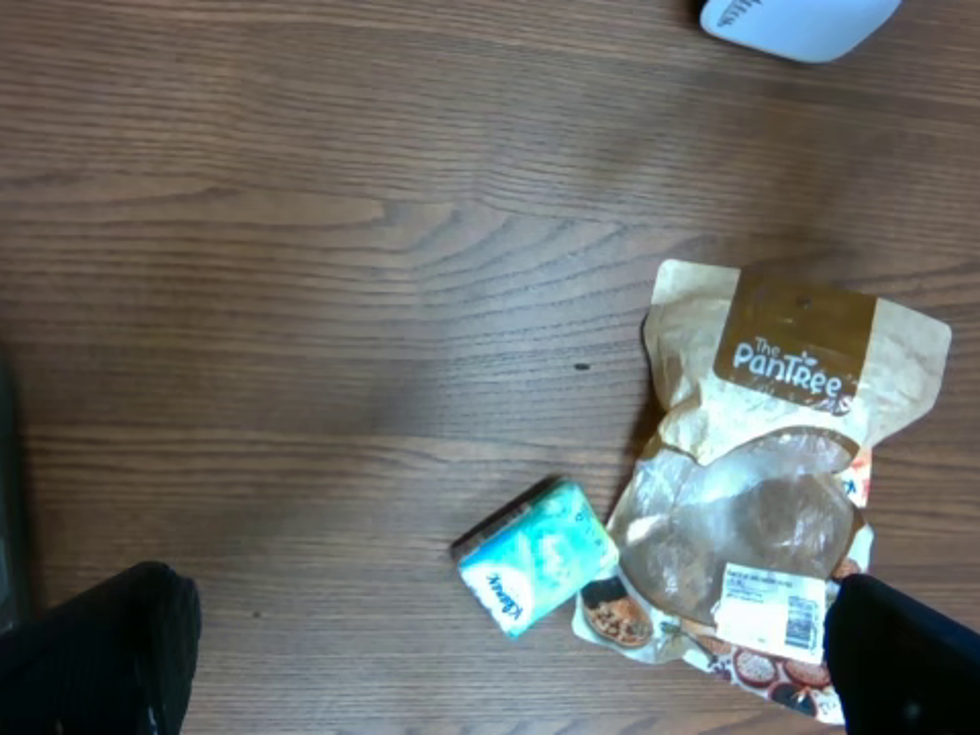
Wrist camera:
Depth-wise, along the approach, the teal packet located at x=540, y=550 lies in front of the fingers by 196 mm.
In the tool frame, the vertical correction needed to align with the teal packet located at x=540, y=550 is 162 mm down.
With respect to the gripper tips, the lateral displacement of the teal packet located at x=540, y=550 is 17 mm to the right.
